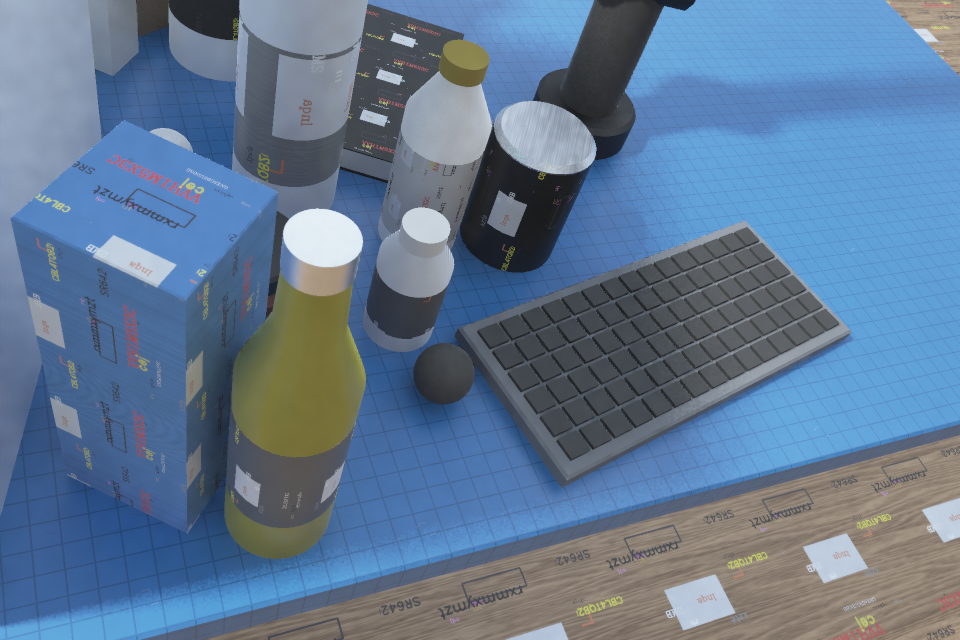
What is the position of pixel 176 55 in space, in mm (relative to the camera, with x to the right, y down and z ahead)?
(-248, -216, 724)

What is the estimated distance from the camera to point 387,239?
0.56 metres

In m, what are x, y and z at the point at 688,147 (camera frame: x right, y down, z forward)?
(0.195, -0.161, 0.831)

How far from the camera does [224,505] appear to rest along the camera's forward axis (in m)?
0.51

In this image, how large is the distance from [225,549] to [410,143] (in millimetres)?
277

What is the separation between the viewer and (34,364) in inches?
20.20

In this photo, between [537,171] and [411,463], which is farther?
[537,171]

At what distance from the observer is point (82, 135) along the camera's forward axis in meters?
0.58

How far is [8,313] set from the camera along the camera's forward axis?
1.476 ft

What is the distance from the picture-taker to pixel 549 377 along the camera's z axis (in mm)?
599

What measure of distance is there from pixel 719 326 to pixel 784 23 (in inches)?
20.85

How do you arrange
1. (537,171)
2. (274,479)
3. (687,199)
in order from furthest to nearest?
1. (687,199)
2. (537,171)
3. (274,479)

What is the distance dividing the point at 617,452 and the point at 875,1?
84.2cm

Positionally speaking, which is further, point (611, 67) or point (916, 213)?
point (916, 213)

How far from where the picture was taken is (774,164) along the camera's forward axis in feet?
2.79

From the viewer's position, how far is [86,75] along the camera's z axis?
1.899 ft

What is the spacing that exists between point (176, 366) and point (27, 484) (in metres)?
0.18
